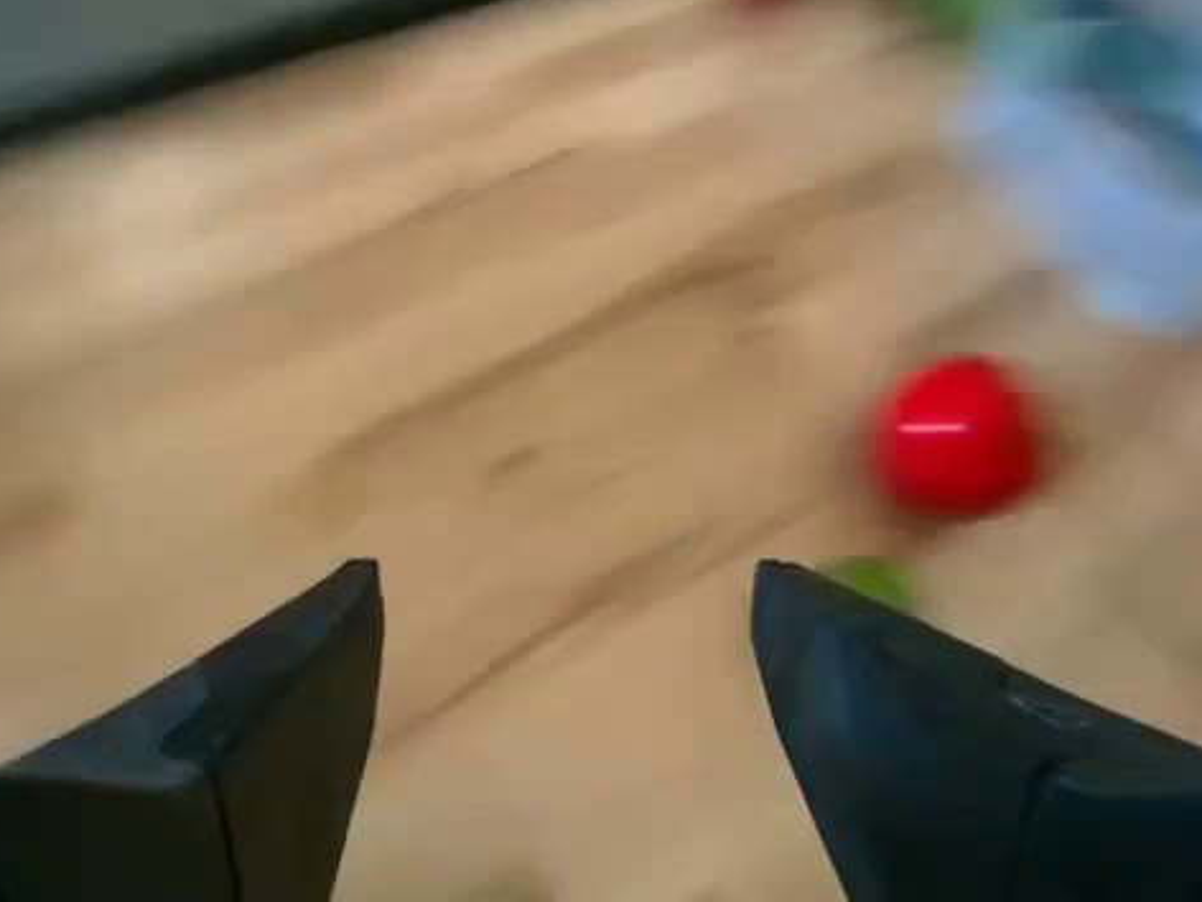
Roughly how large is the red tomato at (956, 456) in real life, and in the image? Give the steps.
True size ~ 6.3 cm
Opposite edges: (956, 357), (956, 513)
Size in pixels = 513 - 357 = 156 px
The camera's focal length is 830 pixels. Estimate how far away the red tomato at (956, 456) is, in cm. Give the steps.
Distance = focal length * true size / size in pixels = 830 * 6.3 / 156 = 33.5 cm
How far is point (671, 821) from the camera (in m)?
0.293
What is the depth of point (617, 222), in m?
0.426
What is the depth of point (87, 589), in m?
0.314
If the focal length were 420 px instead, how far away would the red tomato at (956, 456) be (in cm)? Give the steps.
Distance = focal length * true size / size in pixels = 420 * 6.3 / 156 = 17.0 cm
